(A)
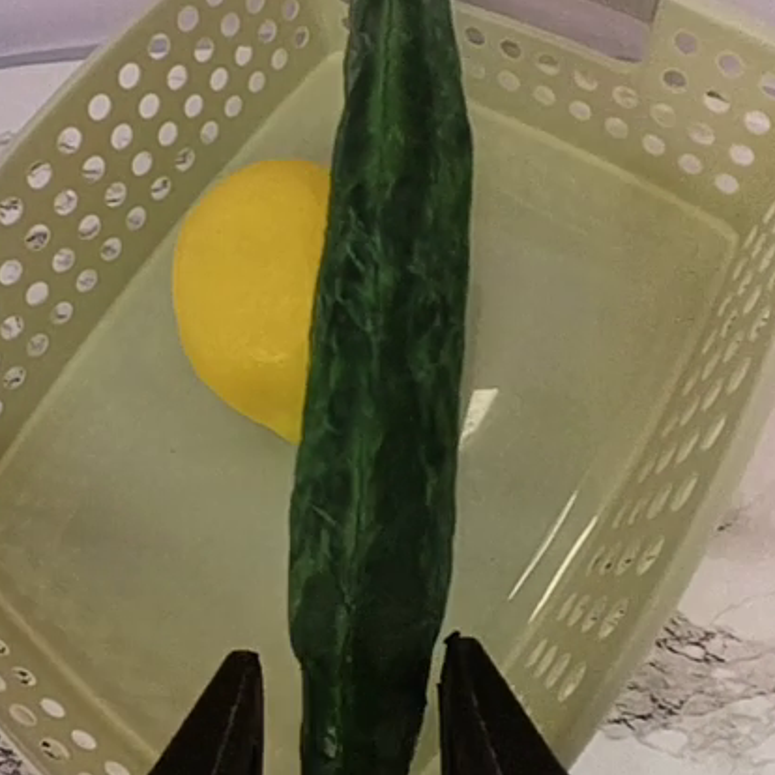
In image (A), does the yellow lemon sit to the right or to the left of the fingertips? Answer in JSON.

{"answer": "left"}

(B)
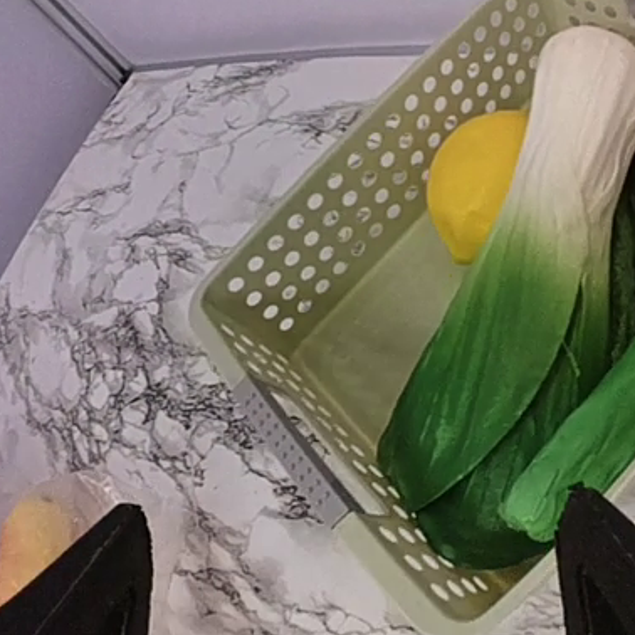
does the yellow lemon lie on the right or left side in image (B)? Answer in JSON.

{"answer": "right"}

